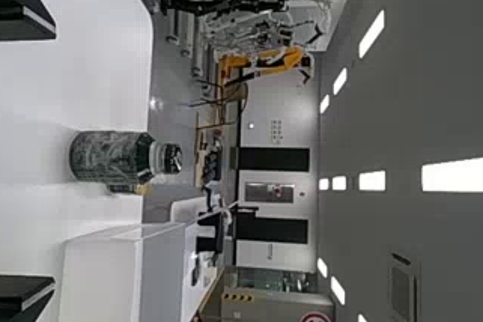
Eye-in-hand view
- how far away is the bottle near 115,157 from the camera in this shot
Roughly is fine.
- 38 centimetres.
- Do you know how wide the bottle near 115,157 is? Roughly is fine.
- 6 centimetres.
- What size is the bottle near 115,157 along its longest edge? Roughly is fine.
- 13 centimetres.
